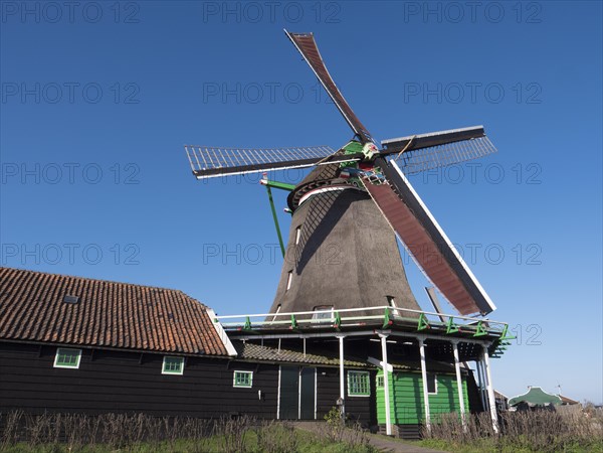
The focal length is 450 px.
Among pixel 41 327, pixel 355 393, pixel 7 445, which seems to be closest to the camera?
pixel 7 445

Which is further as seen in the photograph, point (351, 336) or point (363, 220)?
point (363, 220)

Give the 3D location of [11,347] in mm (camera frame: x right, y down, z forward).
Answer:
(-9528, 3980, 14945)

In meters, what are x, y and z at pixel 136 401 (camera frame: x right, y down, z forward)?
(-5.94, 6.26, 16.33)

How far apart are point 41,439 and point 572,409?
26412 mm

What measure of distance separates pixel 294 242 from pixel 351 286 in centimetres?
503

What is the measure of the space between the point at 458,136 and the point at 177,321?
64.3 feet

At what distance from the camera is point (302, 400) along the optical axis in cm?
1902

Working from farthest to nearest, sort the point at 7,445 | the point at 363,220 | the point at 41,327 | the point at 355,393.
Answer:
the point at 363,220, the point at 355,393, the point at 41,327, the point at 7,445

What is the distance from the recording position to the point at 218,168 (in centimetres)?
2092

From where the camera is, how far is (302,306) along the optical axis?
21.8 m

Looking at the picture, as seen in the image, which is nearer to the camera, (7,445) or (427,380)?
(7,445)

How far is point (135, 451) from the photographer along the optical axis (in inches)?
504

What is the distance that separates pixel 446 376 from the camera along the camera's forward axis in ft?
70.1

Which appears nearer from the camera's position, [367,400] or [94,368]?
[94,368]

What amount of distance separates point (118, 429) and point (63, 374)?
3.51 metres

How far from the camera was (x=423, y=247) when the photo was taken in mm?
21312

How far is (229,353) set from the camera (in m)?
18.0

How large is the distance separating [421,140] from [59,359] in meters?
21.1

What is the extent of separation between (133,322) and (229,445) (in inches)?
302

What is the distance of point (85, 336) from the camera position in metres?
16.1

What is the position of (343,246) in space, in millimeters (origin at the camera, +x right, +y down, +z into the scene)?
(2102, 988, 22922)

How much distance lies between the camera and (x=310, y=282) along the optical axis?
73.6 feet
